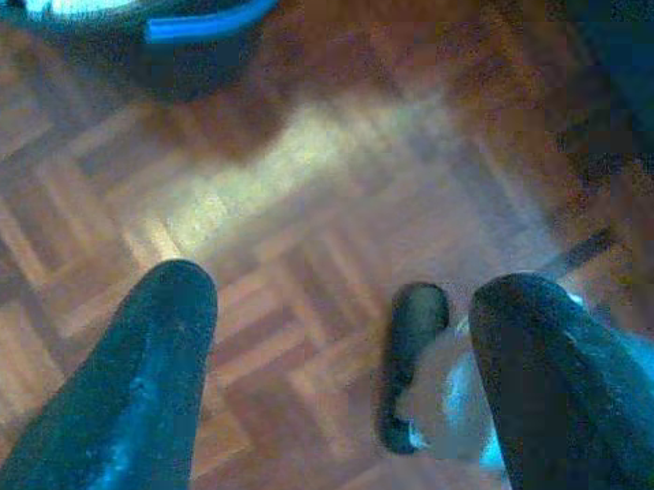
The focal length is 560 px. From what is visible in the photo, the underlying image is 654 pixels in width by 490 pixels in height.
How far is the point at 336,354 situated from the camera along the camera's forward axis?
2.130ft

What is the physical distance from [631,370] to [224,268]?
2.007 ft

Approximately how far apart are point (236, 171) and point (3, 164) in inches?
11.24

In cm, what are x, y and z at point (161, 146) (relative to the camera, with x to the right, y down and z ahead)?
(-20.0, -11.8, 66.1)

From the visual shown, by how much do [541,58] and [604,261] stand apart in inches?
9.70

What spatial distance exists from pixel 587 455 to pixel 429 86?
0.633 meters

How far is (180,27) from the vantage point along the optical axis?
1.254 feet

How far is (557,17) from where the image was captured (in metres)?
0.655

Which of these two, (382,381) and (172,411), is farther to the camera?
(382,381)

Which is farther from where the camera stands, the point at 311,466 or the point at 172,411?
the point at 311,466

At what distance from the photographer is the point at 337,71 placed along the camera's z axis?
655 mm

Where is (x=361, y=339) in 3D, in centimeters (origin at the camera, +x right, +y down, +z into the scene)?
(3.8, 11.1, 64.9)

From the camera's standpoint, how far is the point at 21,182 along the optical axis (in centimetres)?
65.8

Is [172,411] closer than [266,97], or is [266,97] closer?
[172,411]

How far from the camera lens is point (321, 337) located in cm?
65.0

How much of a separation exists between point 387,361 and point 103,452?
0.603m

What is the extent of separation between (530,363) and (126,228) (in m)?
0.643

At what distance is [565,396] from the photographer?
71 millimetres

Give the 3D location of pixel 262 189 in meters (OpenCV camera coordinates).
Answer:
(-0.078, -0.066, 0.658)

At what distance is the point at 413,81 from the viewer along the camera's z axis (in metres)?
0.655

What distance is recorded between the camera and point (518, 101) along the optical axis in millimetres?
652
